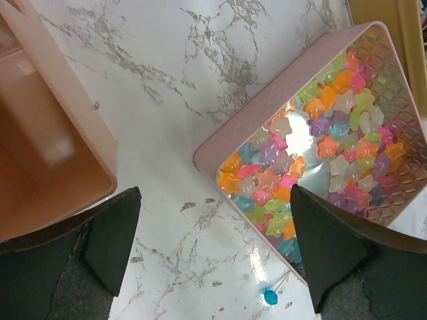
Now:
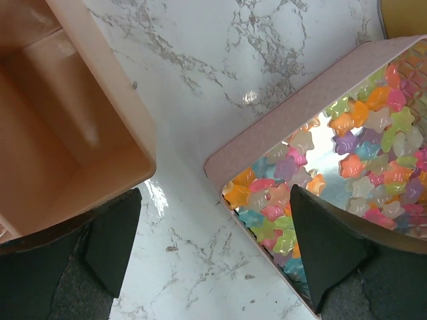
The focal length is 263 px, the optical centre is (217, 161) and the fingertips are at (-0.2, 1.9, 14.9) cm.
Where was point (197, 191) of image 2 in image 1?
[161, 198]
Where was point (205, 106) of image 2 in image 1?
[166, 114]
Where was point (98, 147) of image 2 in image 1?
[56, 167]
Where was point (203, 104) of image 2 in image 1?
[164, 112]
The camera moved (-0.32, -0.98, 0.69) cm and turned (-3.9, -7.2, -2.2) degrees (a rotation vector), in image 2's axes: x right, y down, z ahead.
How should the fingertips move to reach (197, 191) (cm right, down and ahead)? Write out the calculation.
Same point in image 1: (161, 198)
Lens distortion: small
With the camera's turn undone = (161, 198) rotated by (3.9, 7.2, 2.2) degrees = (194, 178)
Disparity in y = 178 − 191 = -13 px
Pixels from centre = 178 − 161 = 17 px
Depth = (focal length × move down − pixels from centre × move ahead) / disparity = (263 × (-0.98) − 17 × 0.69) / (-13) = (-257.74 − 11.73) / (-13) = -269.47 / (-13) = 20.7 cm
Right of the camera = (x − centre x) × depth / focal length = (197 − 217) × 20.7 / 263 = -1.6 cm
Down from the camera = (y − centre y) × depth / focal length = (191 − 161) × 20.7 / 263 = 2.4 cm
Offset = (right, down, depth) − fingertips = (-1.6, 2.4, 20.7) − (-0.2, 1.9, 14.9) = (-1.4, 0.5, 5.8) cm
Between the fingers? no
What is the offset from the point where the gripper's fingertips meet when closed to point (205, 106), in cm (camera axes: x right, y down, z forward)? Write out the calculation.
Same point in image 1: (166, 114)
Lens distortion: small
With the camera's turn undone = (166, 114) rotated by (3.9, 7.2, 2.2) degrees = (201, 95)
Disparity in y = 95 − 106 = -11 px
Pixels from centre = 95 − 161 = -66 px
Depth = (focal length × move down − pixels from centre × move ahead) / disparity = (263 × (-0.98) − (-66) × 0.69) / (-11) = (-257.74 − (-45.54)) / (-11) = -212.2 / (-11) = 19.3 cm
Right of the camera = (x − centre x) × depth / focal length = (205 − 217) × 19.3 / 263 = -0.9 cm
Down from the camera = (y − centre y) × depth / focal length = (106 − 161) × 19.3 / 263 = -4.0 cm
Offset = (right, down, depth) − fingertips = (-0.9, -4.0, 19.3) − (-0.2, 1.9, 14.9) = (-0.7, -5.9, 4.4) cm
Between the fingers? no
